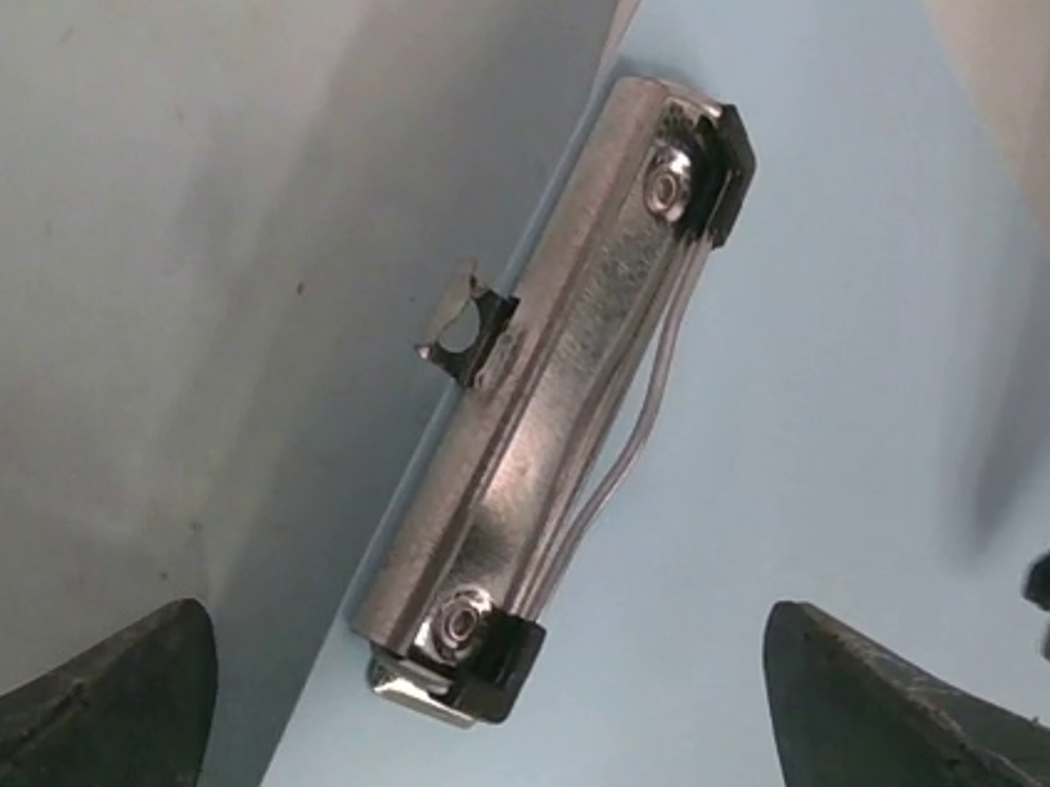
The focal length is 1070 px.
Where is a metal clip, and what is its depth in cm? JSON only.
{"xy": [492, 530], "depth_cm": 15.5}
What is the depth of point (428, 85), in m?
0.165
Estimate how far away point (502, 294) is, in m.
0.172
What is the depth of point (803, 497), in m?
0.233
